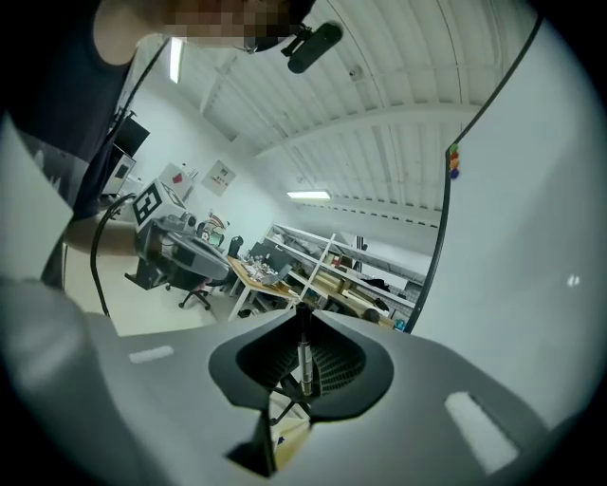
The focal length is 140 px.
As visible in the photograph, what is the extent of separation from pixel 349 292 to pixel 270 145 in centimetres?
290.4

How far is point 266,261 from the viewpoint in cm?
272.5

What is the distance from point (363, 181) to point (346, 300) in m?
1.822

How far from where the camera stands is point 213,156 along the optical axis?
2.224m

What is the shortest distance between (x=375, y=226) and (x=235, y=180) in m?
2.997

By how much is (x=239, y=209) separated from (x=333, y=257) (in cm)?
218.4

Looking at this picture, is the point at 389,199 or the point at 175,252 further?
the point at 389,199

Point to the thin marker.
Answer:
(303, 357)

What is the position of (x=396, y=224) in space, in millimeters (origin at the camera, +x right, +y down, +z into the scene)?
(1741, -344, 2441)

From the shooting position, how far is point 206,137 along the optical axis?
2039mm

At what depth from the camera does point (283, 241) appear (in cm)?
358.7

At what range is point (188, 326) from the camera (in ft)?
3.825

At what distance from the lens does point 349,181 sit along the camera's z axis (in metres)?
2.296

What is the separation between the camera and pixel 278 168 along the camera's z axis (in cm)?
295.8

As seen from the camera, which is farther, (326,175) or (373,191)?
(326,175)

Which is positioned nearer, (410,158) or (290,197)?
(410,158)

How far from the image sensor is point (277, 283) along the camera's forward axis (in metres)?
2.102

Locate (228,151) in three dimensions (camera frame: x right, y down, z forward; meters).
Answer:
(-1.552, -1.828, 2.374)
